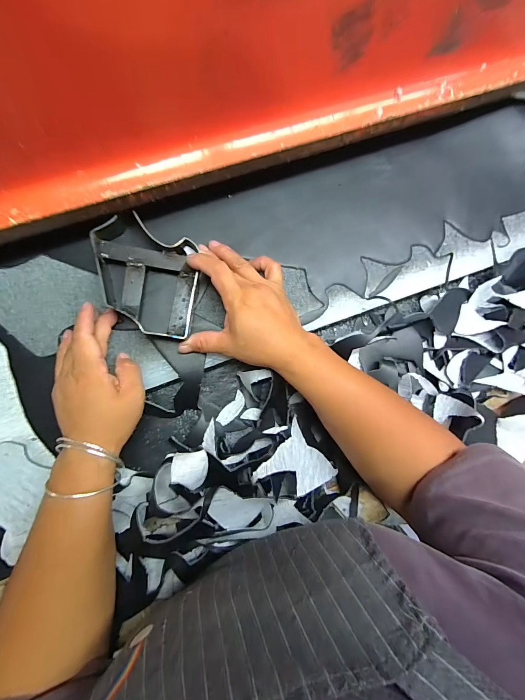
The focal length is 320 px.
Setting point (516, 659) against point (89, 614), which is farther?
point (89, 614)

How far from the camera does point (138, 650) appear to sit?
7.69 inches

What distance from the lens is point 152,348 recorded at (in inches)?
14.03

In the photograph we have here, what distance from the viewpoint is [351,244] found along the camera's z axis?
39.1 centimetres

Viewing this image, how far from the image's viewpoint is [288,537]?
247 millimetres

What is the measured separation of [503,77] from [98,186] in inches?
17.68

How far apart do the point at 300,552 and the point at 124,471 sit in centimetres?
23.7

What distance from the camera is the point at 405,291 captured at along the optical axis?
40.0 cm

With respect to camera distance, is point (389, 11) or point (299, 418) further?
point (299, 418)

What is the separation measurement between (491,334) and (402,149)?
0.27 m

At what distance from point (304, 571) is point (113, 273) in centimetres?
33.5

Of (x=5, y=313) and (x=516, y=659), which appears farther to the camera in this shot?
(x=5, y=313)

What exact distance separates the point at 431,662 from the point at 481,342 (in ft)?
1.26

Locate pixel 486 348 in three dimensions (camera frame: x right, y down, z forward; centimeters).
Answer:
(29.6, -0.2, 41.7)

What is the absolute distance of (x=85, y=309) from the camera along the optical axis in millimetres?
316

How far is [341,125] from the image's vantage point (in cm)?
32.4

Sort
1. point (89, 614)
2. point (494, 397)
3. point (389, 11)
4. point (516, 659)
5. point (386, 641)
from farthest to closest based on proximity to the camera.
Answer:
point (494, 397) → point (89, 614) → point (389, 11) → point (386, 641) → point (516, 659)

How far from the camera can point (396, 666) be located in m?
0.15

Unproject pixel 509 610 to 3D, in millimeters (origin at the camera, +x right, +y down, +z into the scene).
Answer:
(124, 130, 158)

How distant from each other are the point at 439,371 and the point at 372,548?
282mm

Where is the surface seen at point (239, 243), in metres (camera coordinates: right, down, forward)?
(-0.027, -0.126, 0.375)

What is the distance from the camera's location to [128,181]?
291mm

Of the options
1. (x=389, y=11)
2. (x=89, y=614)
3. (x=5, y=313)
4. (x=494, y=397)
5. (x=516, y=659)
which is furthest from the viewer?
(x=494, y=397)
